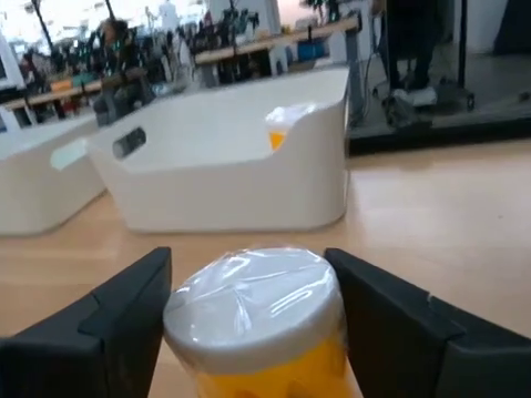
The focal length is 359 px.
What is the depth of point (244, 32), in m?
2.869
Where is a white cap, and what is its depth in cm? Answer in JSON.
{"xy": [253, 298], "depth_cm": 8.6}
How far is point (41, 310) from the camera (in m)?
0.244
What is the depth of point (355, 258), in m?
0.093
